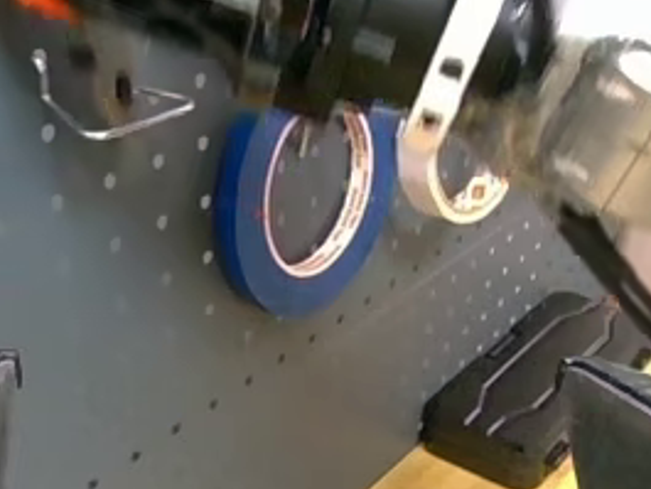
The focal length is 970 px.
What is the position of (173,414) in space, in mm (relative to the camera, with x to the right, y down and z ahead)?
(-65, 72, 404)

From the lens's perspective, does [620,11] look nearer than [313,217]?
Yes

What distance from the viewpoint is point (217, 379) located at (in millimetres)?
423

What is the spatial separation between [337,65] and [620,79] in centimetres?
7.3

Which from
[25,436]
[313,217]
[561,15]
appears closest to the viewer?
[561,15]

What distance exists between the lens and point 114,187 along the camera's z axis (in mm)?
346

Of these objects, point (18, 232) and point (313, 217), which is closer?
point (18, 232)

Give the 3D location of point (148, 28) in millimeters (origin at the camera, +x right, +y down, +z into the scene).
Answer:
(-50, -61, 276)

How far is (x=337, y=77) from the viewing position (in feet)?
0.907

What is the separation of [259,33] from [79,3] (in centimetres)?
5.7

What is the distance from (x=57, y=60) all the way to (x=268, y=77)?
3.31 inches

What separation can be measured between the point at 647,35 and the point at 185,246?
7.61 inches

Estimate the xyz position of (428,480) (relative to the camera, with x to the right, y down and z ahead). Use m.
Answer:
(0.062, 0.143, 0.588)

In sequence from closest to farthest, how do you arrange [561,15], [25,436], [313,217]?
[561,15]
[25,436]
[313,217]

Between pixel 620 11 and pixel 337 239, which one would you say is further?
pixel 337 239

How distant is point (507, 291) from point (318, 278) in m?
0.250

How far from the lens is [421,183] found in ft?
1.527

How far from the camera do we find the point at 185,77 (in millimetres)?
362

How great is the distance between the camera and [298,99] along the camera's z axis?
0.285m

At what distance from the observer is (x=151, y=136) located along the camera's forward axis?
35.5 centimetres

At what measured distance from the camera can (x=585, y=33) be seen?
0.851ft

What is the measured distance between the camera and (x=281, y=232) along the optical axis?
430 mm

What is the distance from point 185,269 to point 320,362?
126 mm
